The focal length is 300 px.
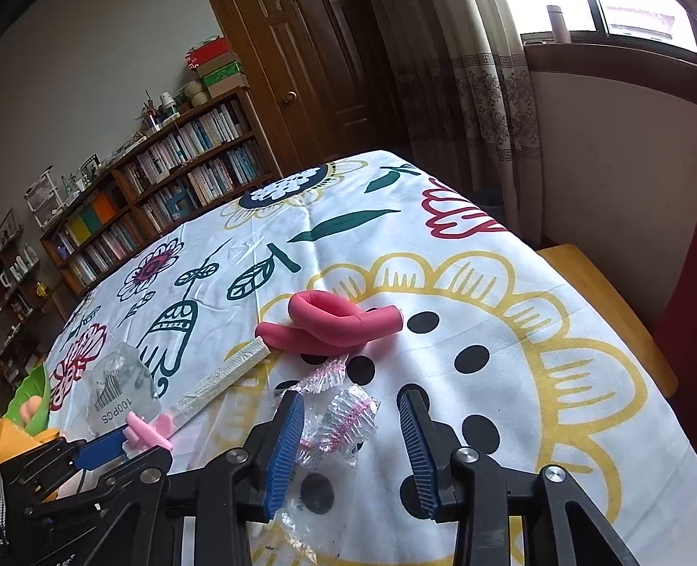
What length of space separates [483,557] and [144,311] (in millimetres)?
381

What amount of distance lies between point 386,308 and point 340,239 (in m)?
0.131

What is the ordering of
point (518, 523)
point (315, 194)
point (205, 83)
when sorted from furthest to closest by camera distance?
point (205, 83) → point (315, 194) → point (518, 523)

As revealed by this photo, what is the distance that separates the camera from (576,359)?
0.392 ft

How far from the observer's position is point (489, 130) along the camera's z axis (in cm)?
102.7

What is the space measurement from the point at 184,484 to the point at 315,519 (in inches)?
2.72

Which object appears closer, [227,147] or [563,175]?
[563,175]

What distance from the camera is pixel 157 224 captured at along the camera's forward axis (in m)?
1.483

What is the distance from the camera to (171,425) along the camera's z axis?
0.154 m

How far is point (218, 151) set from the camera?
1363 mm

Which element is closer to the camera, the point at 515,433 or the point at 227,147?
the point at 515,433

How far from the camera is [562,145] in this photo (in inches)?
32.47

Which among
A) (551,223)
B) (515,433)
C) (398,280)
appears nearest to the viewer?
(515,433)

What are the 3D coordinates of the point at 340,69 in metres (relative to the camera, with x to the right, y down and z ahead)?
(-0.051, -1.252, 1.437)

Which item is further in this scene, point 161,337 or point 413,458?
point 161,337

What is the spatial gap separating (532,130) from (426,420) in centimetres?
125.5

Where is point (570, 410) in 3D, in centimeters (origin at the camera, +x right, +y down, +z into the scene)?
(10.3, 5.5, 10.2)

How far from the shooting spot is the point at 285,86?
1414 millimetres

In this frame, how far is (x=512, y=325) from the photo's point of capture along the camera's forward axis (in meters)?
0.150

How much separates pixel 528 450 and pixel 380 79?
1.906 m

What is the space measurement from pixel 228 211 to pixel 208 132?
122.2 cm

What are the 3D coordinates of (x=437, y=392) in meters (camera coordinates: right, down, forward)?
(0.043, 0.052, 0.135)

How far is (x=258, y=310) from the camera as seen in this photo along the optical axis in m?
0.230
